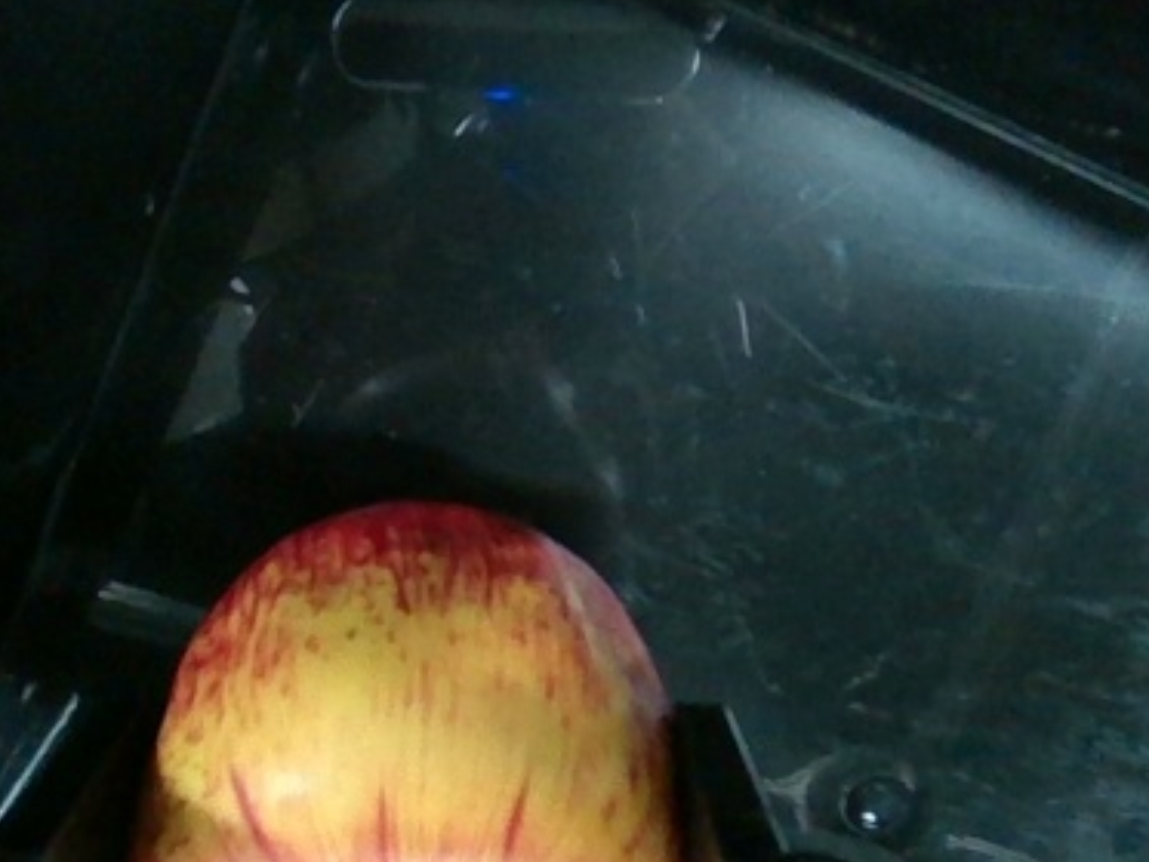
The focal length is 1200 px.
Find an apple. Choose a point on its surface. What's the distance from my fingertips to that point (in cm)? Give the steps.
Where the fingertips would meet: pixel (409, 793), depth ≈ 16.4 cm
Apple: pixel (408, 845), depth ≈ 12.0 cm
Ahead = object depth − fingertip depth = 12.0 − 16.4 = -4.4 cm
Right of the fingertips ≈ 0.3 cm
Down from the fingertips ≈ -1.1 cm
Total distance = √(ahead² + right² + down²) = √((-4.4)² + 0.3² + (-1.1)²) = 4.5 cm
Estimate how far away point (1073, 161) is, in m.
0.175
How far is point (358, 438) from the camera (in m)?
0.193
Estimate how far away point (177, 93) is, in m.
0.169
